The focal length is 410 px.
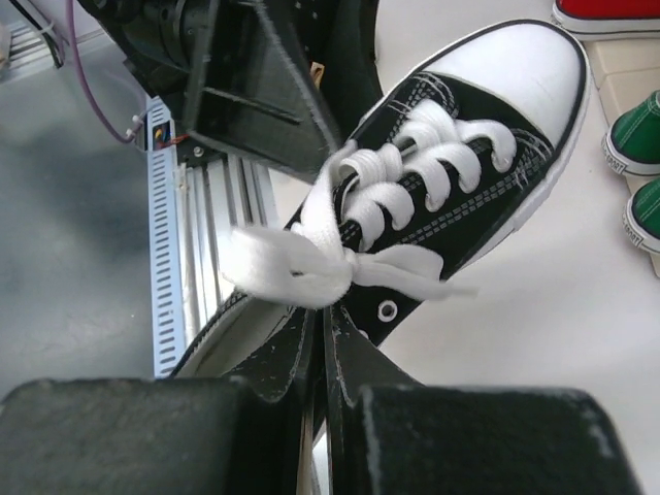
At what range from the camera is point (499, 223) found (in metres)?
0.158

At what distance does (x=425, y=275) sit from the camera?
0.149 metres

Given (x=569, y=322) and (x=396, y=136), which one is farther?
(x=569, y=322)

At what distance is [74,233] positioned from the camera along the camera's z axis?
54.7 centimetres

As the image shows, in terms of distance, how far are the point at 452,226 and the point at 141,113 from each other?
0.614 metres

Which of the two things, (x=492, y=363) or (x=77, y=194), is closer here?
(x=492, y=363)

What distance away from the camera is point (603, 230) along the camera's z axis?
0.390m

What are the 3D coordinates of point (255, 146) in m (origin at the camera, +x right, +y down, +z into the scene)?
(-0.035, -0.048, 0.188)

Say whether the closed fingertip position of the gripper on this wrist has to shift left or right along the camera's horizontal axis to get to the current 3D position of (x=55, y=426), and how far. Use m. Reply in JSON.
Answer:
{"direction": "left", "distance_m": 0.018}

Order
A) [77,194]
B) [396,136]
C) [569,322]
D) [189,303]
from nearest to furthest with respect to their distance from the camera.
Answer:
1. [396,136]
2. [569,322]
3. [189,303]
4. [77,194]

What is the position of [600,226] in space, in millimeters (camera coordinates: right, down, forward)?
(266, -24, 393)

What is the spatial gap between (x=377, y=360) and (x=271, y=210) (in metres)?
0.419

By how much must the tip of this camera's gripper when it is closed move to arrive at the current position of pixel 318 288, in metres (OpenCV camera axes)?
(0.000, -0.009, -0.033)

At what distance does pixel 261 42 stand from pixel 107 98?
0.613 m

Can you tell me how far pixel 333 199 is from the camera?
14.3 centimetres

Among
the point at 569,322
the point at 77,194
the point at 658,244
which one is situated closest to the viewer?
the point at 658,244

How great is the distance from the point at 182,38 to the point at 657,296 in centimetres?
42.8

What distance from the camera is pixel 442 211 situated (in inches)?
6.00

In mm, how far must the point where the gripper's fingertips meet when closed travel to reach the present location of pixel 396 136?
75

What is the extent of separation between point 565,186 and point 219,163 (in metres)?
0.419

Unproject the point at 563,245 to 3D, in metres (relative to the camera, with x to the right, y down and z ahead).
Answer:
(0.229, -0.005, 0.393)

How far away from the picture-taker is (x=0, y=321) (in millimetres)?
510

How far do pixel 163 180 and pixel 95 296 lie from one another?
0.570 ft

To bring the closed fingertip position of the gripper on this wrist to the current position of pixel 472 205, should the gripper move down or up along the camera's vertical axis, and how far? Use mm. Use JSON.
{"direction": "up", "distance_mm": 38}

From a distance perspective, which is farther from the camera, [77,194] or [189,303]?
[77,194]

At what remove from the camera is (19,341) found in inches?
19.30

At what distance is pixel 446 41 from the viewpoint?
0.542 meters
